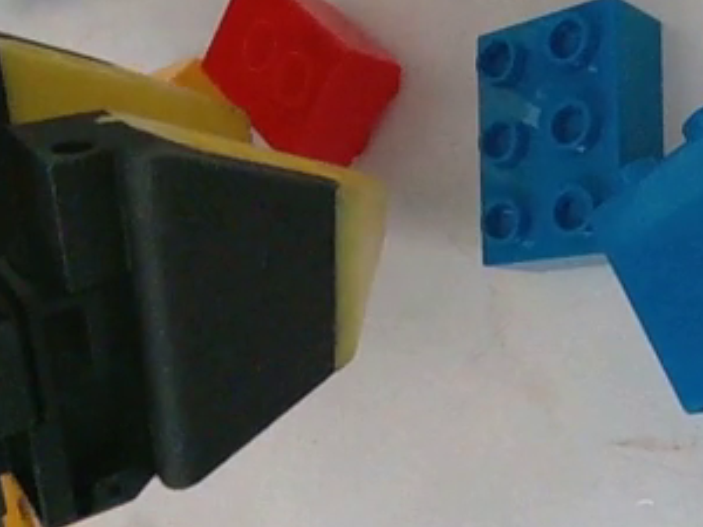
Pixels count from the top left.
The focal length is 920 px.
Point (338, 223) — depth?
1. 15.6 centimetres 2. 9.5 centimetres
1

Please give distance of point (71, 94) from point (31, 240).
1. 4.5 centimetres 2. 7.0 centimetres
2

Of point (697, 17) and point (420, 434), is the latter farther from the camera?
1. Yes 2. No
1

